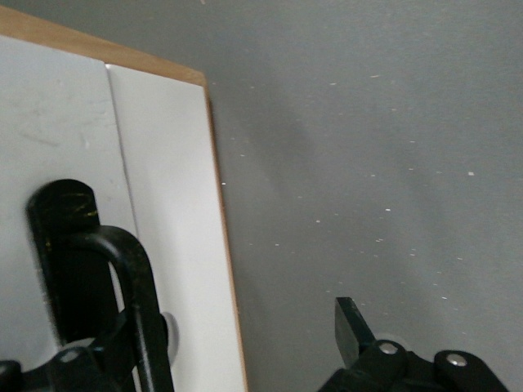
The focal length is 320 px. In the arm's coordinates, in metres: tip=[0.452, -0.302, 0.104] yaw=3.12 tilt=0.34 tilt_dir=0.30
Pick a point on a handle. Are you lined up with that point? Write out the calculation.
Handle: pixel (135, 286)
Going straight down, the gripper lands at: (296, 244)
Offset right in the picture ≈ -0.029 m
Offset up in the picture ≈ 0.034 m, after correcting for the viewing angle (in raw pixels, the point is below the landing spot)
Picture right, in the arm's axes = (cos(yaw), sin(yaw)) = (cos(3.12), sin(3.12)) = (-1.000, 0.022)
Picture up, in the arm's axes = (-sin(yaw), cos(yaw)) = (-0.022, -1.000)
Move = offset right × picture right + offset up × picture up = -0.029 × (-1.000, 0.022) + 0.034 × (-0.022, -1.000) = (0.028, -0.035) m
New position = tip + move = (0.452, -0.302) + (0.028, -0.035) = (0.480, -0.337) m
Distance to move = √(0.028² + (-0.035)²) = 0.045 m
Lined up (within 0.02 m)? 0.045 ≥ 0.02, so no
